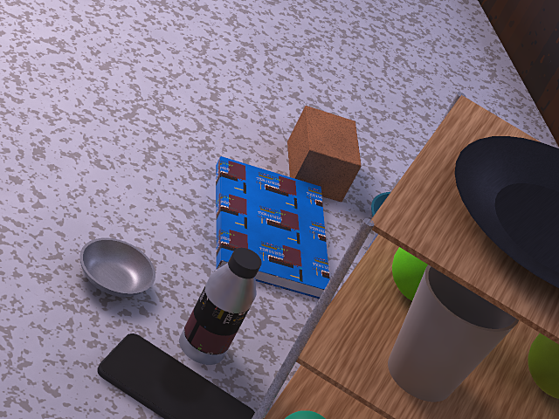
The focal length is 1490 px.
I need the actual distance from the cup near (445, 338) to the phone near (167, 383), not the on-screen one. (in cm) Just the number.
31

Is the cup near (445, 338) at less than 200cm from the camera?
Yes.

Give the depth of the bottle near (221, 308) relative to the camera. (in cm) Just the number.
145

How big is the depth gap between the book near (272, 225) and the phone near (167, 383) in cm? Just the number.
25

